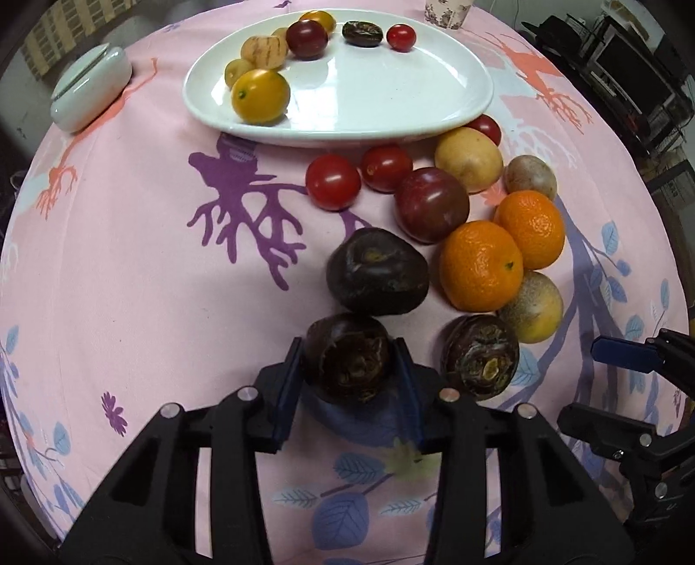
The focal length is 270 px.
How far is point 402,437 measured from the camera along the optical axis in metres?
0.115

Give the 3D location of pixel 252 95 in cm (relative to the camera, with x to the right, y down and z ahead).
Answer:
(-5.6, -10.6, 12.3)

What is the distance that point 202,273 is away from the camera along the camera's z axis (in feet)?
0.438

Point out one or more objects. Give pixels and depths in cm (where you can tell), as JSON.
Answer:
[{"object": "yellow tomato", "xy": [259, 95], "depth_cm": 12.5}, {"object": "white oval plate", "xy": [391, 99], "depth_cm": 17.0}, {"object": "striped pale fruit", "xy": [264, 53], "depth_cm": 15.2}, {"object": "white lidded dish", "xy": [88, 95]}, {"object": "red cherry tomato", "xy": [401, 38]}, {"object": "dark water chestnut", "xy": [349, 364]}]

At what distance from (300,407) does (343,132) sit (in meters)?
0.136

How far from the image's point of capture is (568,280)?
0.143 m

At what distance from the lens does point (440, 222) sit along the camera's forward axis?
120mm

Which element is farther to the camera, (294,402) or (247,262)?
(247,262)

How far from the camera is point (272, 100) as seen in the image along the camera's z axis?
0.431 feet

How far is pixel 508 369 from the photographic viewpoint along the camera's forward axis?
106mm

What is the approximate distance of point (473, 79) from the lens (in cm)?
16.3

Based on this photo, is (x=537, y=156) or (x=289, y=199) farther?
(x=537, y=156)

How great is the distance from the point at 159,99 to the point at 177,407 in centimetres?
28.9

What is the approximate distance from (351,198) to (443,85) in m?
0.158

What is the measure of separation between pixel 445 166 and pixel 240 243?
5.06 inches

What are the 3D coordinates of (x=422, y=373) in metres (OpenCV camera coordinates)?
(0.028, 0.036, 0.091)

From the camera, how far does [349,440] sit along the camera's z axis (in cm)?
11.4

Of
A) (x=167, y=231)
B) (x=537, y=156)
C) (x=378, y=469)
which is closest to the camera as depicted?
(x=378, y=469)
